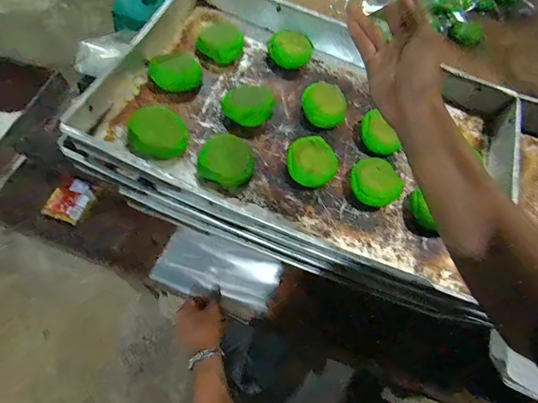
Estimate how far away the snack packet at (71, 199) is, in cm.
65.2
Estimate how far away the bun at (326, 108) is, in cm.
58.1
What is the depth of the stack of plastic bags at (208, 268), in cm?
61.3
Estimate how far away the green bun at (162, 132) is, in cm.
50.7
